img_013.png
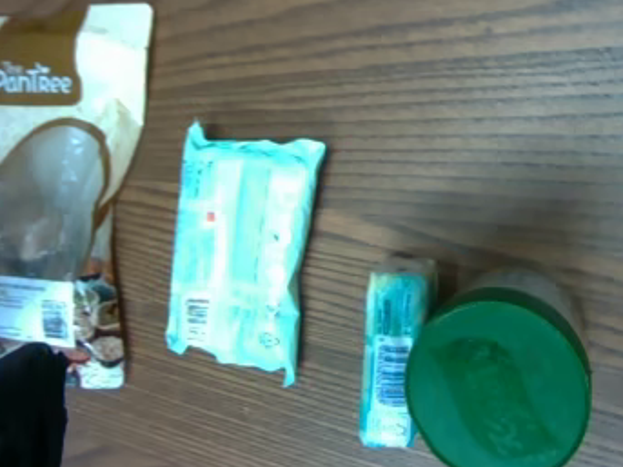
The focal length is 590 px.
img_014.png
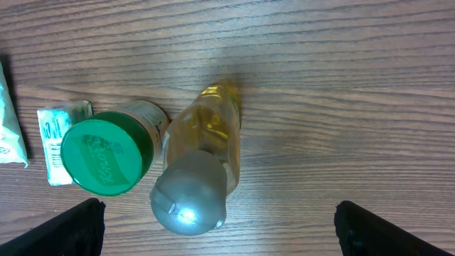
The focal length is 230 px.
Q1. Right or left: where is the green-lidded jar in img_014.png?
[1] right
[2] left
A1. 2

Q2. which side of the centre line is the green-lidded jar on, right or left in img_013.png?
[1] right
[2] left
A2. 1

